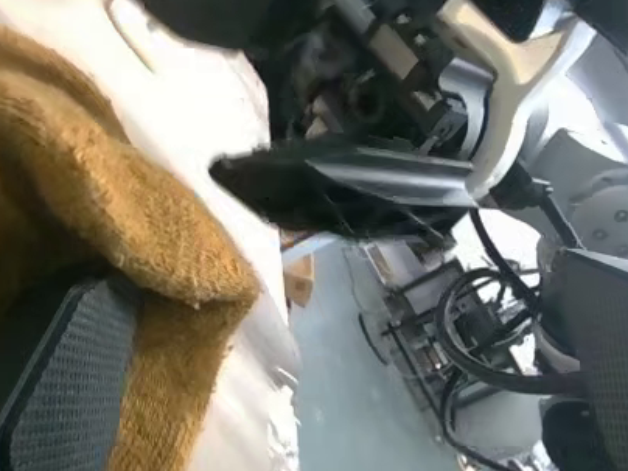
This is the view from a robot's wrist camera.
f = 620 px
Query: Give me the depth of the spot at pixel <454, 92>.
(A) 9.7 centimetres (B) 16.8 centimetres (C) 5.6 centimetres
Result: B
Query: Which object has the greater depth, the spot at pixel <398, 25> or the spot at pixel <44, 109>?
(A) the spot at pixel <398, 25> (B) the spot at pixel <44, 109>
Result: A
Query: depth of the spot at pixel <143, 314>
(A) 9.7 centimetres (B) 18.1 centimetres
Result: A
Query: Which object has the greater depth, the spot at pixel <547, 41> or the spot at pixel <14, 283>?
(A) the spot at pixel <14, 283> (B) the spot at pixel <547, 41>
Result: B
Query: Judge whether the spot at pixel <491, 159> lies more than 30 centimetres away from the camera.
(A) No (B) Yes
Result: A
